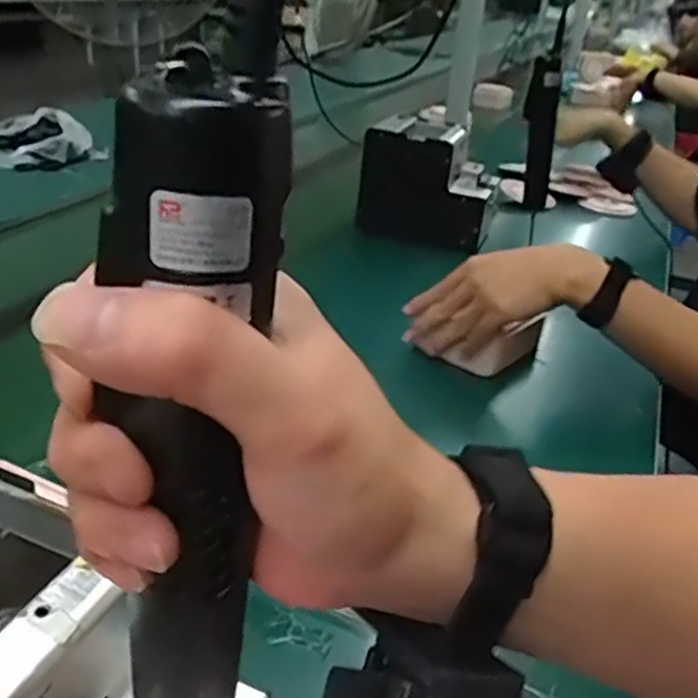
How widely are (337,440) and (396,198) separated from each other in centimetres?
92.4

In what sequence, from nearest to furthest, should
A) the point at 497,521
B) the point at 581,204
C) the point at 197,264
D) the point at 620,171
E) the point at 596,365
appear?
the point at 197,264, the point at 497,521, the point at 596,365, the point at 620,171, the point at 581,204

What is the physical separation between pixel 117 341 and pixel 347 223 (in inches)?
38.34

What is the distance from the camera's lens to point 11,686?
0.238 metres

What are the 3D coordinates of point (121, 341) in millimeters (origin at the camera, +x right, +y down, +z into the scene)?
(-45, -2, 150)

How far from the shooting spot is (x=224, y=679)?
0.240 m

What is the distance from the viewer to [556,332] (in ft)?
2.495

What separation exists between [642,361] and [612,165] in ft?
1.820

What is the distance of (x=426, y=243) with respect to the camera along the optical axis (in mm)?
1075

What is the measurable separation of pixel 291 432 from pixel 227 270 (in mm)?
38

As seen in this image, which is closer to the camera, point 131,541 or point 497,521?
point 131,541

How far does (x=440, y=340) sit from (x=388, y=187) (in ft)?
1.226

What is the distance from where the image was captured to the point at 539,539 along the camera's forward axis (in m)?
0.211

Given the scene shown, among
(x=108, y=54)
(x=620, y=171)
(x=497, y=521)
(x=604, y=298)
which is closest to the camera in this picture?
(x=497, y=521)

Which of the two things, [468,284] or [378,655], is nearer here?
[378,655]

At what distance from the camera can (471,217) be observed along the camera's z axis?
1.042 metres

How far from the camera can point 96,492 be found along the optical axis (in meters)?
0.186

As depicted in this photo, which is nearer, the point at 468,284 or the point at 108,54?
the point at 468,284

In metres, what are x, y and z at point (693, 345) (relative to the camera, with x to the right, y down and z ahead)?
(0.315, -0.003, 0.681)

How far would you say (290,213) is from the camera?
1108mm

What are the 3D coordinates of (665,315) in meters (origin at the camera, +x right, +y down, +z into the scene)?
(0.289, -0.030, 0.681)

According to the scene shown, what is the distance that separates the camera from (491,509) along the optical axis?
0.679 ft

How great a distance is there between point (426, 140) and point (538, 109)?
0.154 metres
